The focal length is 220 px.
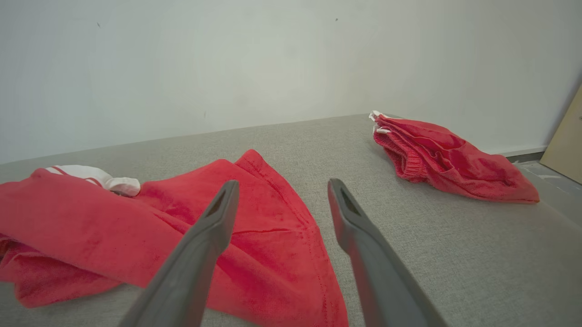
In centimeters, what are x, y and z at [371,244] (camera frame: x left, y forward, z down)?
(-2.7, 7.5, 2.1)

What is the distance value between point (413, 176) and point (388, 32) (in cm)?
51.7

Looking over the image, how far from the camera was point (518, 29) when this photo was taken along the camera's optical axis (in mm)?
608

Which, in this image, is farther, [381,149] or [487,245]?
[381,149]

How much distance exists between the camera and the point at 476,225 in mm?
229

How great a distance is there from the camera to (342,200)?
3.86 inches

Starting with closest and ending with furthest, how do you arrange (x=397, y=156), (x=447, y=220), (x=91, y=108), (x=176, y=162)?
1. (x=447, y=220)
2. (x=397, y=156)
3. (x=176, y=162)
4. (x=91, y=108)

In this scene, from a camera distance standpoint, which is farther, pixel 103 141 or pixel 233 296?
pixel 103 141

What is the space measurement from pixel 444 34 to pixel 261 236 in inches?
29.44

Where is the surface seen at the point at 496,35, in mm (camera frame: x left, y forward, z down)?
(-587, 611, -419)

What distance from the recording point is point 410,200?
0.854ft

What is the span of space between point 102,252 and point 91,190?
66 mm

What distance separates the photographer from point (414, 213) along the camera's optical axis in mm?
245

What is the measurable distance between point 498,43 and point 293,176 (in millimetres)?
790

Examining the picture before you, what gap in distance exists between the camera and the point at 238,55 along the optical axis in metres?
0.572

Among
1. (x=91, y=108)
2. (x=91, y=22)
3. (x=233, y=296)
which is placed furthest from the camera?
(x=91, y=108)

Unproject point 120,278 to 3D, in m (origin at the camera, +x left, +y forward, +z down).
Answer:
(0.139, 0.176, 0.079)

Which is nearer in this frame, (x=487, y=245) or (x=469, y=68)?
(x=487, y=245)

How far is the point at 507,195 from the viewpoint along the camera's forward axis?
0.798 ft

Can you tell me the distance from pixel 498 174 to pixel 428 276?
0.161 m

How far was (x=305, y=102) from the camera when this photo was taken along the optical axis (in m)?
0.654

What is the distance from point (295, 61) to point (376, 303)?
2.104 ft

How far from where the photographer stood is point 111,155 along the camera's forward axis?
405mm
